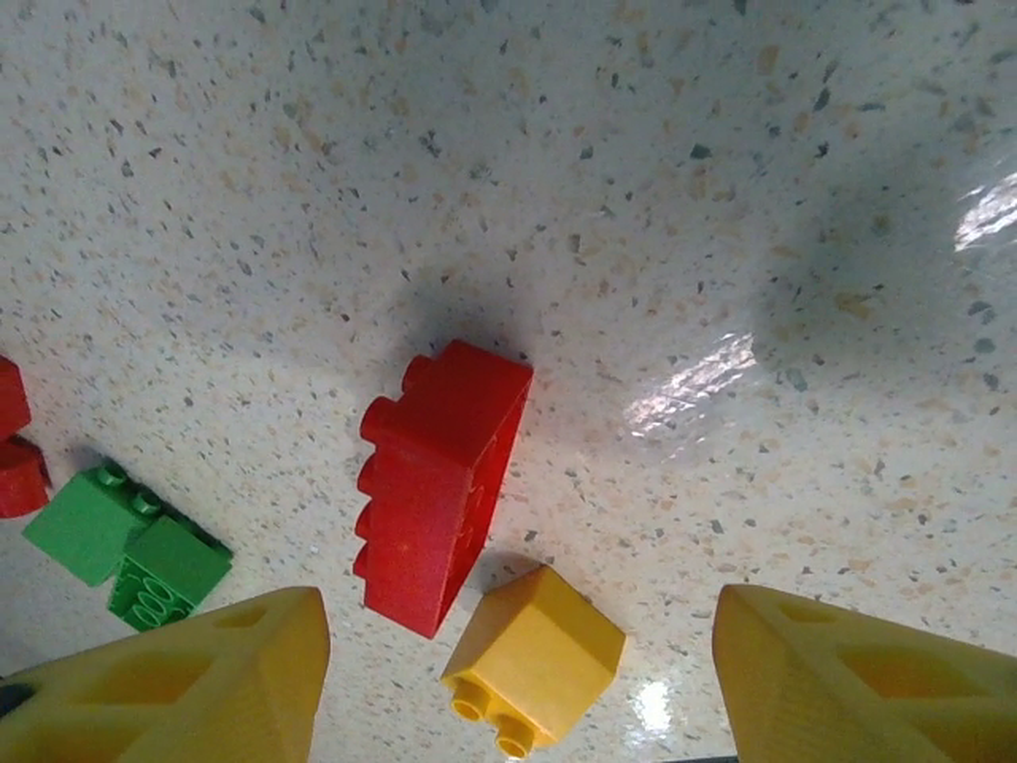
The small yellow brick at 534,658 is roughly 3.8 cm across.
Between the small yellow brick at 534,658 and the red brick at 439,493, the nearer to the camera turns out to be the red brick.
